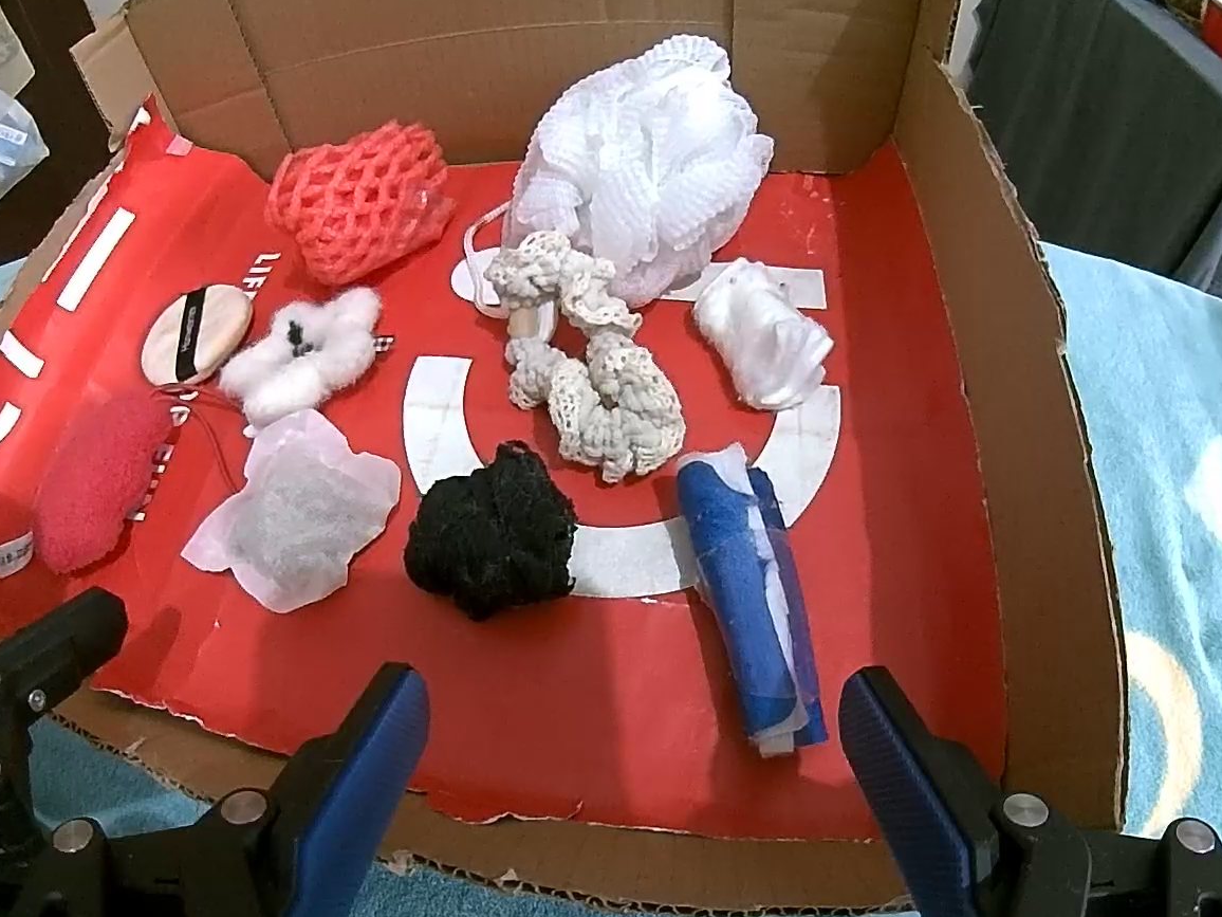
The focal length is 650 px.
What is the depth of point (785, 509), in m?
0.18
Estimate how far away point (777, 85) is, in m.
0.21
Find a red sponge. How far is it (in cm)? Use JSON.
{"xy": [97, 484], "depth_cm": 16.7}
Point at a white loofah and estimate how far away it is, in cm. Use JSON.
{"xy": [647, 162], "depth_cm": 17.4}
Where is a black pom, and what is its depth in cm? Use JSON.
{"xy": [494, 543], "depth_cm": 14.5}
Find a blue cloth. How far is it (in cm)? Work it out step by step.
Pixel: (747, 601)
Endpoints: (714, 453), (798, 749)
Span in pixels = sqrt((798 - 714)^2 + (749 - 453)^2) = 308 px
Real span: about 7.2 cm
Depth = focal length * real span / span in pixels = 650 * 7.2 / 308 = 15.2 cm
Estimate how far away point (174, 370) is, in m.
0.21
